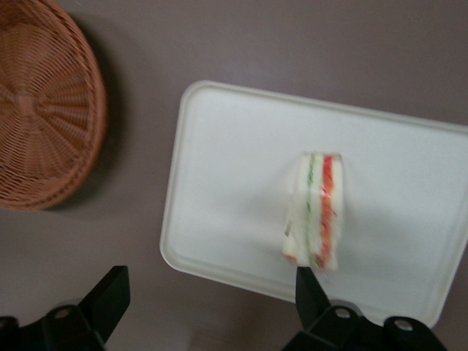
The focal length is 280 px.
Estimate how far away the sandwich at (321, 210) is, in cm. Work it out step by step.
Physical span ≈ 6.8 cm
Edges: (289, 206), (343, 213)
Span in pixels = √((343 − 289)² + (213 − 206)²) = 54 px
Depth = focal length × physical span ÷ span in pixels = 280 × 6.8 ÷ 54 = 35.3 cm
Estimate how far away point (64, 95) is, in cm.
39.7
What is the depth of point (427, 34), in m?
0.318
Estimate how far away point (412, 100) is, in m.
0.330
